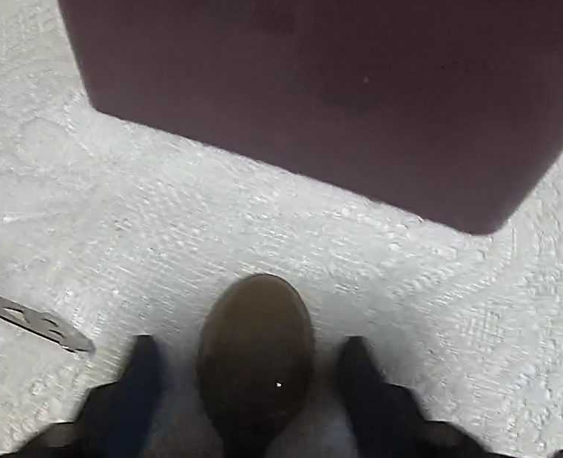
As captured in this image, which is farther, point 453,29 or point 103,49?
point 103,49

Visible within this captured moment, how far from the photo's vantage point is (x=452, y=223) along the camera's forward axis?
0.499 ft

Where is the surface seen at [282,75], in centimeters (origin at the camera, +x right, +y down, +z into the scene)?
(0.1, -4.5, 12.7)

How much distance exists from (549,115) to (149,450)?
0.139 m

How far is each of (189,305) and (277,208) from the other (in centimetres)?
4.5

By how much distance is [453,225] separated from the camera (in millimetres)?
153

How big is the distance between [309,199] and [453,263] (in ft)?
0.177

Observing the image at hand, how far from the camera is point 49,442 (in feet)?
0.230

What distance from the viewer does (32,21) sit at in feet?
0.691

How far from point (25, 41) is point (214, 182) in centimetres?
14.5

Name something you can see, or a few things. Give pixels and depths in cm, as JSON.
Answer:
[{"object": "dark spoon", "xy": [255, 357], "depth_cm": 11.9}]

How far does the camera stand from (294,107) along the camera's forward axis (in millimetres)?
136

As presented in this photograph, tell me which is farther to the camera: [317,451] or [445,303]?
[445,303]

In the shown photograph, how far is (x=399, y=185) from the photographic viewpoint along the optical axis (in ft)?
0.482

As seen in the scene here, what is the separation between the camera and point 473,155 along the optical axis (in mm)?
126

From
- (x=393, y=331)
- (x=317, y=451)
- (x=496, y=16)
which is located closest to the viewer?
(x=496, y=16)

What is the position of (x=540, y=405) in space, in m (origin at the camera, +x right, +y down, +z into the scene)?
(0.083, 0.055, 0.120)

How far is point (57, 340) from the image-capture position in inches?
4.77
